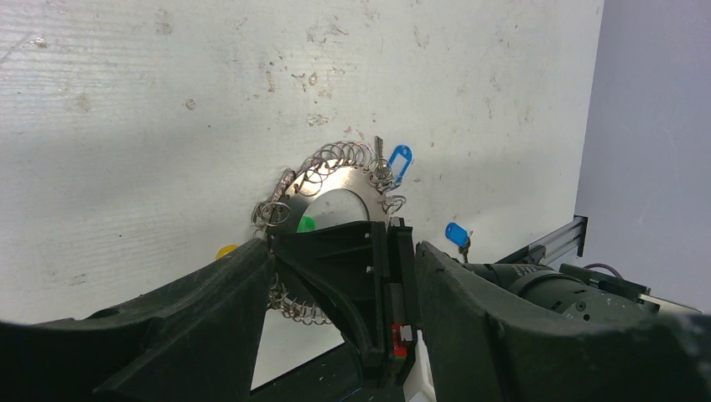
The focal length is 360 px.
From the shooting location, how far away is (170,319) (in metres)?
0.071

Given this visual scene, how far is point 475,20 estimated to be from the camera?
41.7 cm

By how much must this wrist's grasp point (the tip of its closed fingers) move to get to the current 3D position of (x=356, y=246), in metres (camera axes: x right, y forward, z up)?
(0.007, 0.119, -0.013)

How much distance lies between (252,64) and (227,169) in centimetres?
7.7

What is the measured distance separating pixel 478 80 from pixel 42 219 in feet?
1.435

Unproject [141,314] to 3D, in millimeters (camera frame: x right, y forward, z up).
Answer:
(-42, 72, -22)

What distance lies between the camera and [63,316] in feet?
0.703

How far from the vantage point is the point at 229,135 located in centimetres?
25.8

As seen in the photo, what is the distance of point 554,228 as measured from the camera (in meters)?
0.696

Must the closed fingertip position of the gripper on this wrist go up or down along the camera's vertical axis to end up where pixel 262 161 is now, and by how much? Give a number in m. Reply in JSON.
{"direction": "up", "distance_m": 0.051}

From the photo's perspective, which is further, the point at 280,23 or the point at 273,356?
the point at 273,356

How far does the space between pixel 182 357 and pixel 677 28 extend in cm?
87.3

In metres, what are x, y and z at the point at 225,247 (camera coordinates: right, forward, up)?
(-0.096, 0.272, -0.032)

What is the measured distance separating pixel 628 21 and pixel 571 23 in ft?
0.614

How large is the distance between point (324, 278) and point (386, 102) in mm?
186

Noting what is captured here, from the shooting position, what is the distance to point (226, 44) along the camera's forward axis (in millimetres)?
246

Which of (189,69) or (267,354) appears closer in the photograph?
(189,69)

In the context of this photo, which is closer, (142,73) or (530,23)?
(142,73)

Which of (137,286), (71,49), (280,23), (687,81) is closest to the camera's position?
(71,49)

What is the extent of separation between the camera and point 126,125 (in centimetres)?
21.7

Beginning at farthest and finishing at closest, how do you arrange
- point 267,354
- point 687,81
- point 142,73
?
point 687,81 → point 267,354 → point 142,73

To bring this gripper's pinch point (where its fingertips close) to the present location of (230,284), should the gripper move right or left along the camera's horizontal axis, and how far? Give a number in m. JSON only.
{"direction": "left", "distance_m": 0.030}

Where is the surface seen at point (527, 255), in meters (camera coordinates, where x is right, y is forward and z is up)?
(0.305, 0.633, -0.087)

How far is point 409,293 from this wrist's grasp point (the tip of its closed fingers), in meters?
0.096

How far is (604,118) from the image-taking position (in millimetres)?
720

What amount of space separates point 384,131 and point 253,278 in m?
0.260

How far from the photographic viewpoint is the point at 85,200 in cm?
21.0
